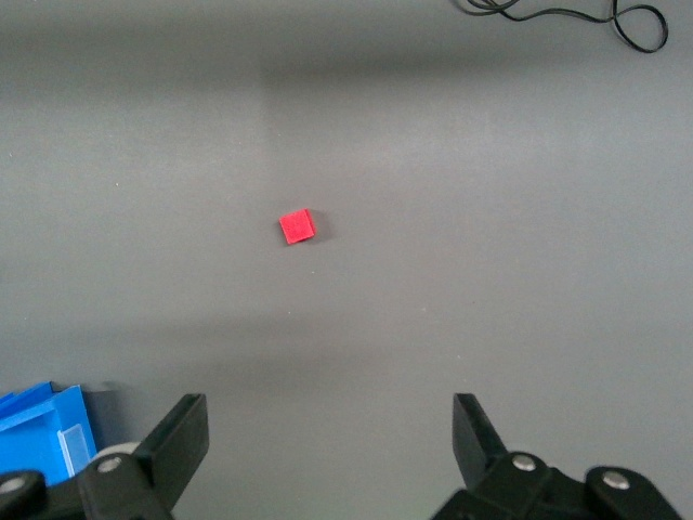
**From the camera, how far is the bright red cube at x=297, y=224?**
around 57 centimeters

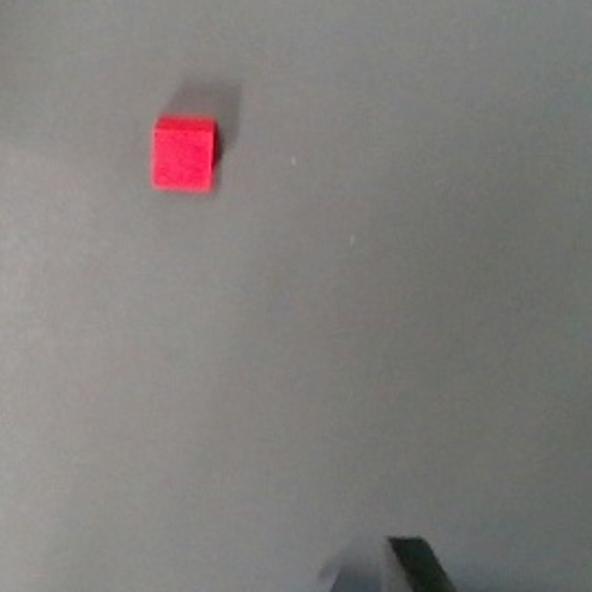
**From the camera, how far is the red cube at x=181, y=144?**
around 52 centimeters

